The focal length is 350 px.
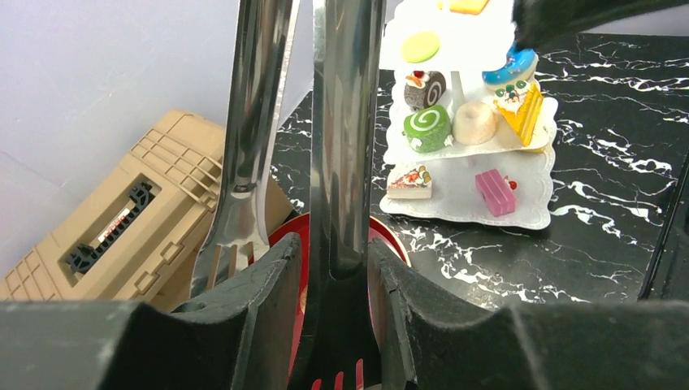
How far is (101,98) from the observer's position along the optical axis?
0.58m

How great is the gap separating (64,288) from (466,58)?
558 millimetres

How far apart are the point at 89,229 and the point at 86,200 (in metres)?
0.07

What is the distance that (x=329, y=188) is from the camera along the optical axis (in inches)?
4.28

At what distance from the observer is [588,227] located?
466 millimetres

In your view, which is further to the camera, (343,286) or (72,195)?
(72,195)

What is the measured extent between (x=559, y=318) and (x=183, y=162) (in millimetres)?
542

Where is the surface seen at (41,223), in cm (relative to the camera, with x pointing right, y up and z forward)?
(-48.6, -4.0, 56.8)

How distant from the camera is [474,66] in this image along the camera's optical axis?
339 millimetres

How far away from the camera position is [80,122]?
1.868 feet

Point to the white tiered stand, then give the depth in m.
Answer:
(520,207), 0.498 m

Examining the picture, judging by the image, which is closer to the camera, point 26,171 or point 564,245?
point 564,245

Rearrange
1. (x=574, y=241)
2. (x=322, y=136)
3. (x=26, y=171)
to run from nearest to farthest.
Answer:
(x=322, y=136)
(x=574, y=241)
(x=26, y=171)

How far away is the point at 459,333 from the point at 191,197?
19.28 inches

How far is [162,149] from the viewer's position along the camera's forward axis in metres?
0.55

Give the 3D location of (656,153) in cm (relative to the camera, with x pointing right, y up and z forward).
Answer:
(44.5, 6.2, 48.4)

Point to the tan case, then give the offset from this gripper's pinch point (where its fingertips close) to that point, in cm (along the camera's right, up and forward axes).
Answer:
(122, 219), offset (-30.1, -1.2, 34.1)

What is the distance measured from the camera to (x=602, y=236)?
0.46m

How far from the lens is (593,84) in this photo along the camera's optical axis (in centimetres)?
58.1
